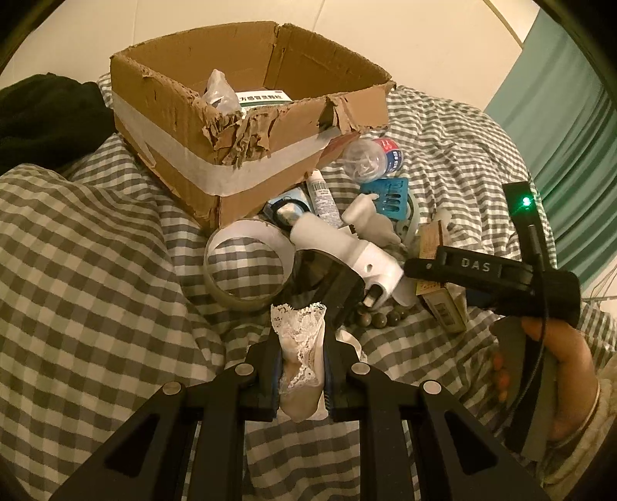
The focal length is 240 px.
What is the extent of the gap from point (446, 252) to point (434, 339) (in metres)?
0.083

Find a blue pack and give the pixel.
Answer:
[390, 197]

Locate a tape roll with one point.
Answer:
(247, 266)

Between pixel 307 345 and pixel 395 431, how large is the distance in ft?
0.165

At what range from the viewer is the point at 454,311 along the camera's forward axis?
0.174m

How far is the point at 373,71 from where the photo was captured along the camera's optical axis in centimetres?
23.2

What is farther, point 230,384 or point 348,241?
point 348,241

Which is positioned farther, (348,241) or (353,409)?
(348,241)

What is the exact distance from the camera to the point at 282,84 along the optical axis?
1.026 feet

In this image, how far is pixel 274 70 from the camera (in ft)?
0.960

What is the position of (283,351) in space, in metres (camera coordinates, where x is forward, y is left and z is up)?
(0.088, 0.007, -0.035)

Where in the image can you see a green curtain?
(558, 115)

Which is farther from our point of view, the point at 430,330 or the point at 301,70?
the point at 301,70

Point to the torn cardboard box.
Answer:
[186, 127]

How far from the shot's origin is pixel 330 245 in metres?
0.194

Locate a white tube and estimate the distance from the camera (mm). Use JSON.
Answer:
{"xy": [323, 197], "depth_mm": 239}

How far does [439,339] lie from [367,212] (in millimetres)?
150

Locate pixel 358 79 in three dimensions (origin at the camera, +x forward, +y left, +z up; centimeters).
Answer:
(25.0, -7.8, 25.5)

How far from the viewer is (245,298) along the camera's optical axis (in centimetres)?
19.1

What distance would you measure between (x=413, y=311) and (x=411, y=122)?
384mm

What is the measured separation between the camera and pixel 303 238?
0.200 m

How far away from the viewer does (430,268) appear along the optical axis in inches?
6.74

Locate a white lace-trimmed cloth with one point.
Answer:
[301,339]
